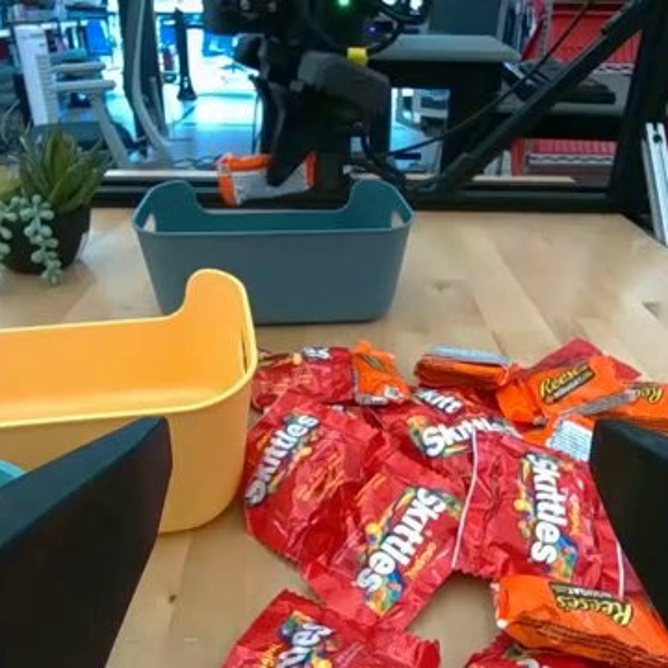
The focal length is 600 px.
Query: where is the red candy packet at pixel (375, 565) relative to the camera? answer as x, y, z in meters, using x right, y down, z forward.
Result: (0.016, 0.094, 0.253)
